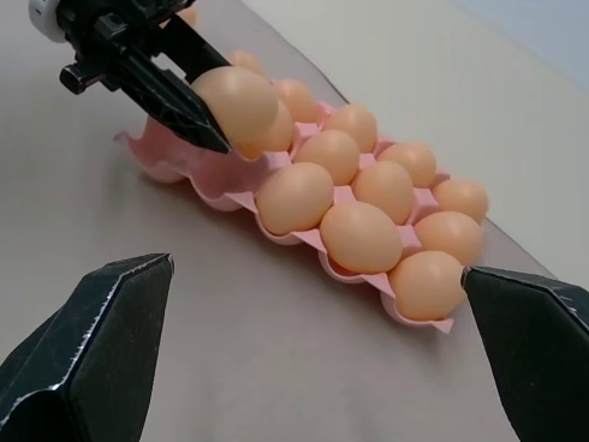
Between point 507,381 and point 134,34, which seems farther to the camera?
point 134,34

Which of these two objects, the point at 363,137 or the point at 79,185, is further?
the point at 363,137

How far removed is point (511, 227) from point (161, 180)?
0.277 m

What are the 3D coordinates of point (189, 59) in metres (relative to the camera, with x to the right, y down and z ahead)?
(-0.063, -0.097, 0.288)

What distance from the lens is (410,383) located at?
0.256m

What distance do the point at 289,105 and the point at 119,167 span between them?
124 millimetres

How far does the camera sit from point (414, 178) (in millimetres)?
332

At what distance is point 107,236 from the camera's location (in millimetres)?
269

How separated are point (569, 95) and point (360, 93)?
32.5cm

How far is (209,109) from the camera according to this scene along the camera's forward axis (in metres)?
0.259

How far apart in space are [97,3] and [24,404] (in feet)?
0.733

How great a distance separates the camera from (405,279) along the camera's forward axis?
27.1 centimetres

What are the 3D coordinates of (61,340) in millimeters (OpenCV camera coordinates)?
(-31, 16, 61)

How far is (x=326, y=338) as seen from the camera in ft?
0.862

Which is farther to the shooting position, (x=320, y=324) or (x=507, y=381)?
(x=320, y=324)

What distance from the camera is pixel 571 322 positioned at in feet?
0.224

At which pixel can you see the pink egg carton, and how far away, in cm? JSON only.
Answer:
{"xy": [168, 162], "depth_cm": 29.0}

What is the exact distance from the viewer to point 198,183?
0.285m
